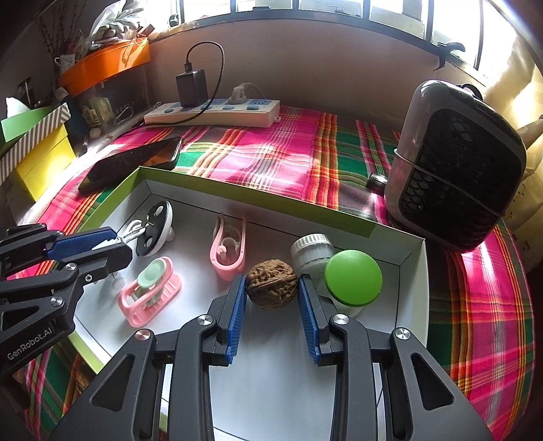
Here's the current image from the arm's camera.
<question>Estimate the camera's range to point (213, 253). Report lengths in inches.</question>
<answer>About 4.9 inches.</answer>
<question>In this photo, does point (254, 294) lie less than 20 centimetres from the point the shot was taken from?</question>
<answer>yes</answer>
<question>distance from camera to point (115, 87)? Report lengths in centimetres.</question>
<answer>30.4 centimetres or so.</answer>
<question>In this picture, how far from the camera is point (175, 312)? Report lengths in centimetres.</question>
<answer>11.7 centimetres.</answer>
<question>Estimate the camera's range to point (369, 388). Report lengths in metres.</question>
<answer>Point (369, 388) sits about 0.042 metres away.</answer>
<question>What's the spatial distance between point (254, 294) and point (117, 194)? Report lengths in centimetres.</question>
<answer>About 14.6 centimetres apart.</answer>
